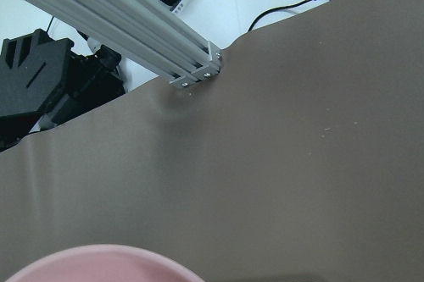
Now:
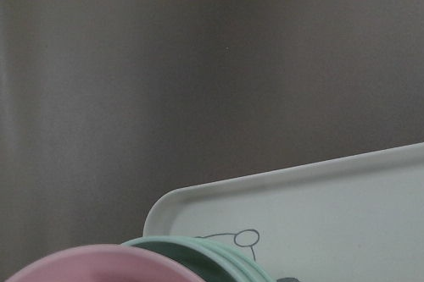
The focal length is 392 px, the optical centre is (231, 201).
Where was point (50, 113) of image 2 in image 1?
[63, 232]
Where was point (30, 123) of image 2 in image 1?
[52, 237]
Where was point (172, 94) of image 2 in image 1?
[127, 232]
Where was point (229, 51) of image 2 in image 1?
[156, 209]
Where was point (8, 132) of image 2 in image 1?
[40, 242]
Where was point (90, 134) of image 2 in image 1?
hidden
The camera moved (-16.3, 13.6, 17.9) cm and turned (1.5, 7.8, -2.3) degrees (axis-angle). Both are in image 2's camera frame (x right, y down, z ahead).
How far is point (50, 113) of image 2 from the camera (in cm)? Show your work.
Same point in image 1: (63, 232)
Lens distortion: small
With the camera's turn undone = (63, 232) rotated by (-1.5, -7.8, 2.3) degrees = (-6, 237)
Shift in y = 237 - 113 = 124 px
Pixels from centre = 237 - 201 = 36 px
Depth = (focal length * move down - pixels from centre * move ahead) / shift = (392 * 13.6 - 36 * 17.9) / 124 = (5331.2 - 644.4) / 124 = 4686.8 / 124 = 37.8 cm
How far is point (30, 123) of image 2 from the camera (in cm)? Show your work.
Same point in image 1: (52, 237)
Lens distortion: small
With the camera's turn undone = (52, 237) rotated by (-1.5, -7.8, 2.3) degrees = (-19, 242)
Shift in y = 242 - 123 = 119 px
Pixels from centre = 242 - 201 = 41 px
Depth = (focal length * move down - pixels from centre * move ahead) / shift = (392 * 13.6 - 41 * 17.9) / 119 = (5331.2 - 733.9) / 119 = 4597.3 / 119 = 38.6 cm
